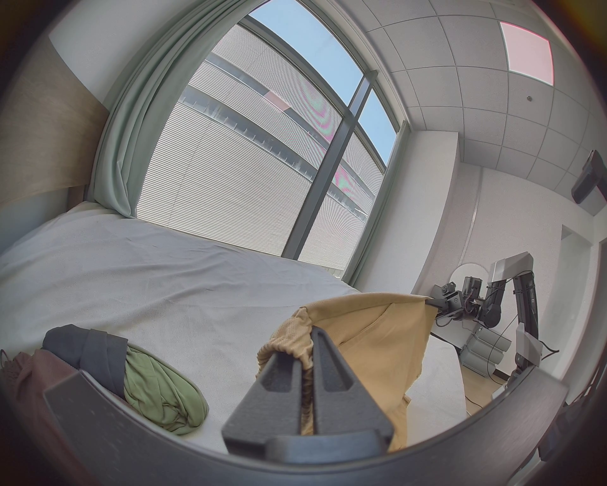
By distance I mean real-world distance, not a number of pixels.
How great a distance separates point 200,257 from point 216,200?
1.714ft

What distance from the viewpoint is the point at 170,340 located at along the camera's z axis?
0.772ft

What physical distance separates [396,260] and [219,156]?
7.140 ft

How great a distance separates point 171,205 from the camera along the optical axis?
0.835m

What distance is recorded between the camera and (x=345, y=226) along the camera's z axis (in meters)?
1.948

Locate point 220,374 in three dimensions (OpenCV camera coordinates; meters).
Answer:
(-0.151, 0.241, 0.230)

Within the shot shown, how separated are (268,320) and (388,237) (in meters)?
2.046

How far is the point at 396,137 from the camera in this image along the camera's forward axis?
2175mm

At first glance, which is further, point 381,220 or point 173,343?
point 381,220

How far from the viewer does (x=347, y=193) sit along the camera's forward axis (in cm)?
181.5

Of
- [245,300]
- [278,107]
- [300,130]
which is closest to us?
[245,300]

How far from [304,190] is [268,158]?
47.4 centimetres

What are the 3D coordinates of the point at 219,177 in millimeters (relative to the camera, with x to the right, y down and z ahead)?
(-565, -442, 992)

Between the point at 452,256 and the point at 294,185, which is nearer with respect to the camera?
the point at 294,185

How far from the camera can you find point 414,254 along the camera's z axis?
180.8cm

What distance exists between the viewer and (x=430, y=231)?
1.733m

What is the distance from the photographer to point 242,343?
337 mm

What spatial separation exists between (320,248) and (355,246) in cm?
64.5

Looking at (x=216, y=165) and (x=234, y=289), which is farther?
(x=216, y=165)

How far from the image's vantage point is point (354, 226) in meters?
2.070

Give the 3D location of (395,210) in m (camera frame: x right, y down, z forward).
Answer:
(1.276, -0.451, 2.055)

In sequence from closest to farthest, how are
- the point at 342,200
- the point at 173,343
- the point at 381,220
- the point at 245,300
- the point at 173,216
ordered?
the point at 173,343, the point at 245,300, the point at 173,216, the point at 342,200, the point at 381,220

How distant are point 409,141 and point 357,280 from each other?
7.681ft
